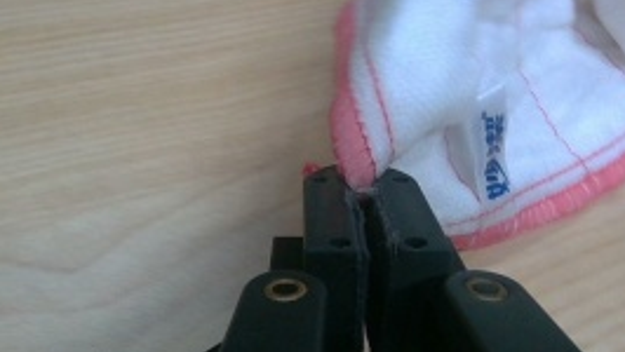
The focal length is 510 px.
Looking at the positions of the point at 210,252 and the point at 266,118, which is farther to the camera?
the point at 266,118

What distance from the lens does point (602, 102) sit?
0.163 metres

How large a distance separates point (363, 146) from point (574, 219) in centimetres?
7.3

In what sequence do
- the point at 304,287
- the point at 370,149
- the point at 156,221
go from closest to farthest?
the point at 304,287
the point at 370,149
the point at 156,221

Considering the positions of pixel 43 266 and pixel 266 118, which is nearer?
pixel 43 266

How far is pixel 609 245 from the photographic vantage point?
142 mm

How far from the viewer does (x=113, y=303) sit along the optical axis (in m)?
0.119

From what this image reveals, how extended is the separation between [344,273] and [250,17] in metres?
0.120

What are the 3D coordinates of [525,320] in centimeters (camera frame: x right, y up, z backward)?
(2.7, -1.8, -6.4)

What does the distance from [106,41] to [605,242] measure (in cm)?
16.0

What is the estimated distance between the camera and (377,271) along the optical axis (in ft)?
0.275

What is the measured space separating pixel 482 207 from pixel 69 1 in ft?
0.477

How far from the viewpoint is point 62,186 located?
0.438 ft

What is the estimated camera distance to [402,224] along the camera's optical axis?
0.273ft

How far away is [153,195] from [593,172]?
123 millimetres

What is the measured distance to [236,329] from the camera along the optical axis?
0.205 ft

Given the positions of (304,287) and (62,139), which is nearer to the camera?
(304,287)

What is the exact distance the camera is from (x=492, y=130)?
13.2cm

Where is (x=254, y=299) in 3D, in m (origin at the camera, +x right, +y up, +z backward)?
(-0.008, -0.017, -0.068)

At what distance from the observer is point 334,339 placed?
0.079 meters

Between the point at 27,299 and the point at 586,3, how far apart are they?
0.196 metres

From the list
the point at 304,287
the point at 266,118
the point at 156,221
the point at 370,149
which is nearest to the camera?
the point at 304,287

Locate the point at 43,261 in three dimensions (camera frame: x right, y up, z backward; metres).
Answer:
(-0.066, -0.021, -0.122)
